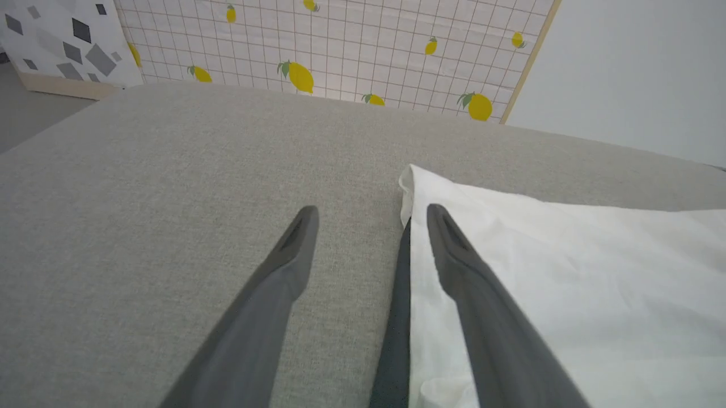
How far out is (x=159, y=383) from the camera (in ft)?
0.423

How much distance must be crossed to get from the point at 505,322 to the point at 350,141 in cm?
26.7

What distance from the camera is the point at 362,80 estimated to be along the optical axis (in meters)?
0.834

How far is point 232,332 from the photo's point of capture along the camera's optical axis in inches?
2.40

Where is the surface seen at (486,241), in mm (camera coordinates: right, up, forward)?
(93, -36, 207)

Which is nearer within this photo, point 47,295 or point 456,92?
point 47,295

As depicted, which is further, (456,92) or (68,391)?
(456,92)

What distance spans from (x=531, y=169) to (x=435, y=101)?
59.2cm

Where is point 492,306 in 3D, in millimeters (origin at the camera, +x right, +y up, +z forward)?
(32, -28, 68)

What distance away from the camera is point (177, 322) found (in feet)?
0.495

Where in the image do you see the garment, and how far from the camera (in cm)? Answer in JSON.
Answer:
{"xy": [566, 283], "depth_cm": 19.6}

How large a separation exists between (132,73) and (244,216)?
1.016 meters

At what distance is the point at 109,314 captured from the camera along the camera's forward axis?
0.149 m

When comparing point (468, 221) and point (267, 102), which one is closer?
point (468, 221)

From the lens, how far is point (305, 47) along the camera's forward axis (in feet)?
2.596

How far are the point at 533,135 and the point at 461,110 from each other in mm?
489

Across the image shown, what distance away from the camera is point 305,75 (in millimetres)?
843

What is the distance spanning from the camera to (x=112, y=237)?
18.8 centimetres
